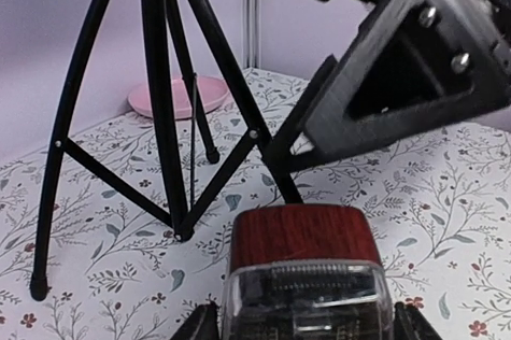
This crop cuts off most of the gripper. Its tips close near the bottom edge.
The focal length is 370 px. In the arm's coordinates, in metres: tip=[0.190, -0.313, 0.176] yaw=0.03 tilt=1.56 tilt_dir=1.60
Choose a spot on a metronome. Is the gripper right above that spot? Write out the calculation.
Metronome: at (307, 257)
Going straight down, the gripper lands at: (305, 323)
Error right in the image ≈ -0.002 m
Error up in the image ≈ -0.002 m
Image right, in the arm's axes = (cos(yaw), sin(yaw)) = (cos(0.03), sin(0.03)) = (1.000, 0.030)
Image up, in the arm's axes = (-sin(yaw), cos(yaw)) = (-0.030, 1.000)
Move = error right * image right + error up * image up = -0.002 * (1.000, 0.030) + (-0.002) * (-0.030, 1.000) = (-0.002, -0.002) m
Goal = tip + move = (0.190, -0.313) + (-0.002, -0.002) = (0.188, -0.315) m
Distance to move = sqrt((-0.002)^2 + (-0.002)^2) = 0.003 m
Lined up (within 0.02 m)? 0.003 < 0.02, so yes
